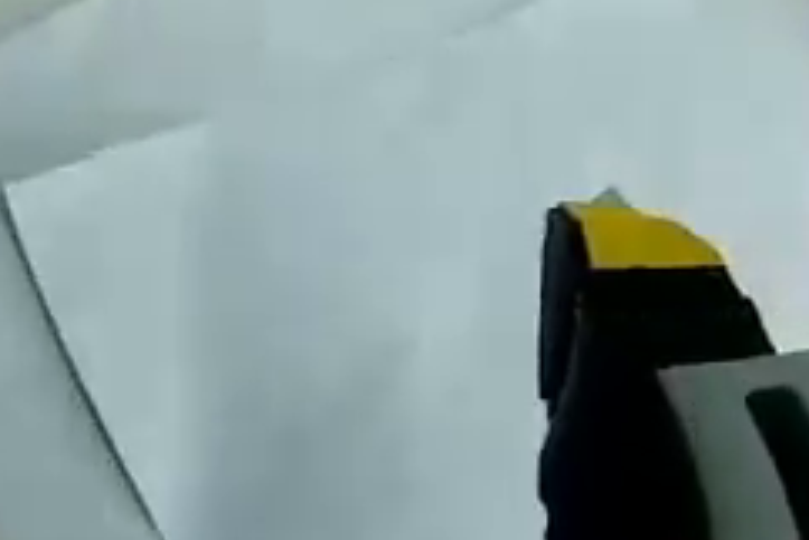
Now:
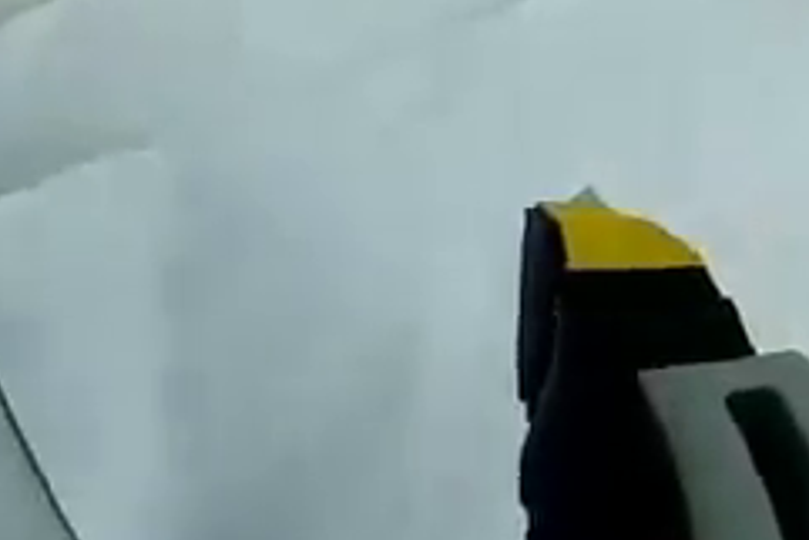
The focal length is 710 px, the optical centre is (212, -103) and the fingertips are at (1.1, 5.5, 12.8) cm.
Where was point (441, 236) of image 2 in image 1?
[441, 238]
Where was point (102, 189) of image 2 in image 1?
[145, 168]
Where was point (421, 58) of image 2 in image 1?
[426, 66]
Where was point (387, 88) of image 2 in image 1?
[394, 94]
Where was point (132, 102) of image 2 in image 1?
[161, 94]
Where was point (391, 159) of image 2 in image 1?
[398, 159]
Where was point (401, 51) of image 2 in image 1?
[409, 59]
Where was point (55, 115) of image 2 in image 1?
[89, 105]
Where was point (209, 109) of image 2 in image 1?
[236, 101]
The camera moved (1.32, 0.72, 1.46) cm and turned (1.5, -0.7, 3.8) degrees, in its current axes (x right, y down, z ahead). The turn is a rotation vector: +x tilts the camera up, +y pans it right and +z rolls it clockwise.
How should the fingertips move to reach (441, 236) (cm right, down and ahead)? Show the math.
Same point in image 1: (441, 238)
Lens distortion: too large to triangulate
Estimated depth ≈ 14.2 cm
Right of the camera ≈ 5.2 cm
Down from the camera ≈ 7.7 cm
Offset = (right, down, depth) - fingertips = (5.2, 7.7, 14.2) - (1.1, 5.5, 12.8) = (4.1, 2.2, 1.4) cm
Between the fingers? no
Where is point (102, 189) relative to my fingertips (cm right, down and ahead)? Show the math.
Same point in image 1: (145, 168)
Lens distortion: noticeable, but triangulation still works here
Corrected for the turn = (145, 168) rotated by (-1.5, 0.7, -3.8) degrees = (172, 193)
Shift in x = 172 - 102 = 70 px
Pixels from centre = 172 - 212 = -40 px
Depth = (focal length × move right - pixels from centre × move ahead) / shift = (710 × 1.32 - (-40) × 1.46) / 70 = (937.2 - (-58.4)) / 70 = 995.6 / 70 = 14.2 cm
Right of the camera ≈ -2.4 cm
Down from the camera ≈ 6.3 cm
Offset = (right, down, depth) - fingertips = (-2.4, 6.3, 14.2) - (1.1, 5.5, 12.8) = (-3.5, 0.8, 1.4) cm
Between the fingers? maybe
